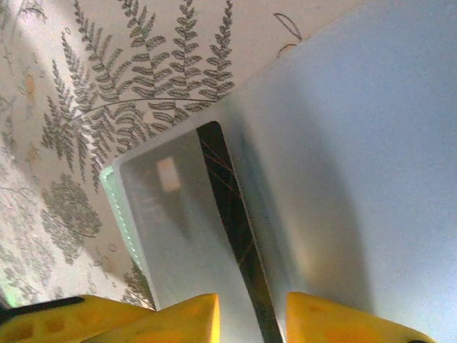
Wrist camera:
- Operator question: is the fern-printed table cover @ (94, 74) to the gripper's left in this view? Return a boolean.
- true
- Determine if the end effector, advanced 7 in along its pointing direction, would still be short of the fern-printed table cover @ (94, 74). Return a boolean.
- false
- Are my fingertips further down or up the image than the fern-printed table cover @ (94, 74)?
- down
